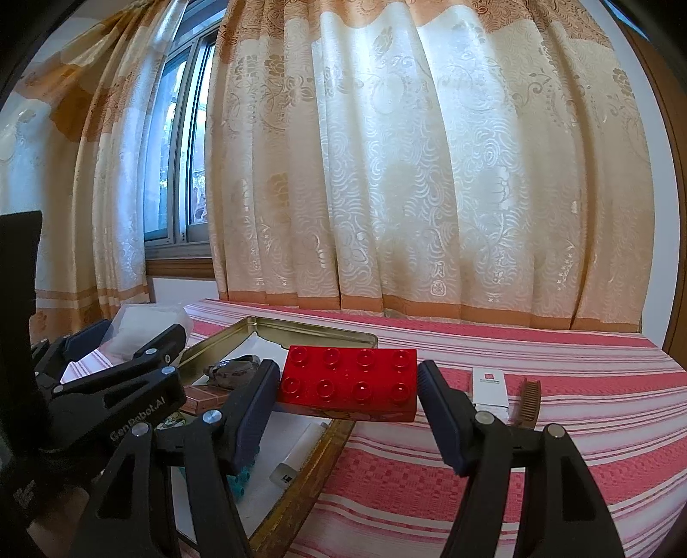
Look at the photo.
what is distance of the striped cloth at column 422, row 476 to the camera
In meters, please. A rough figure will do. Format: JSON -> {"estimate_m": 0.17}
Point to a red studded brick. Format: JSON -> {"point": [350, 381]}
Give me the direct distance from the spot at column 387, row 282 to the white card box at column 489, row 386. In meters, please. A rough figure will do. Format: JSON -> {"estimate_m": 0.32}
Given 0.1 metres, is the brown comb nearer the camera than that? Format: JSON -> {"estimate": false}
